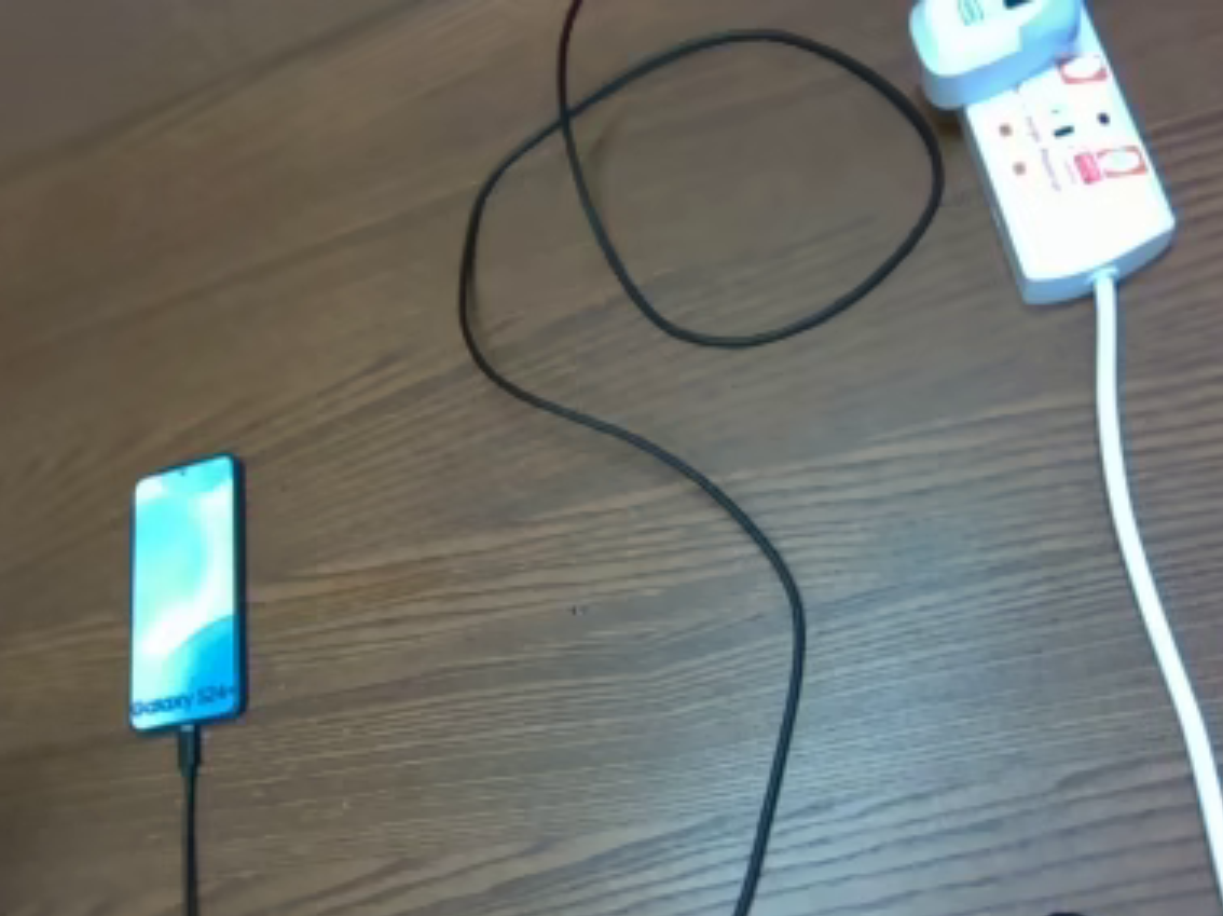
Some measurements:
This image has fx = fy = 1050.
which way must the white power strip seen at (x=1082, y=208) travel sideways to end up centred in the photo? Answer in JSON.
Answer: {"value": "left"}
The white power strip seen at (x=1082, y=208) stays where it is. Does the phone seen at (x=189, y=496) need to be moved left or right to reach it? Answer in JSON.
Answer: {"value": "right"}
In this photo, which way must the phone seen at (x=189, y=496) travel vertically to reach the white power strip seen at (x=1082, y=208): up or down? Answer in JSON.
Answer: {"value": "up"}
